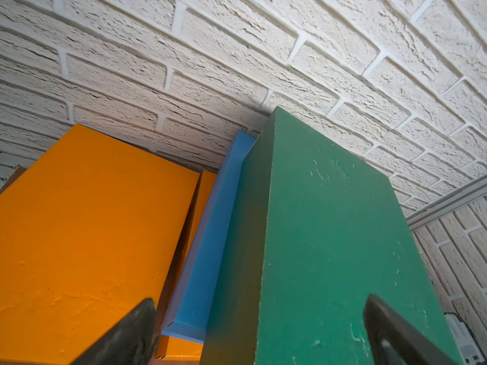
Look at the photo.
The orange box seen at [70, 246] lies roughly 13.7 inches from the fingertips.
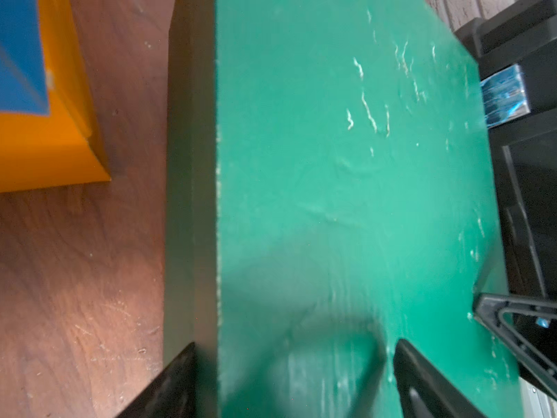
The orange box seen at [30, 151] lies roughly 5.2 inches from the fingertips.
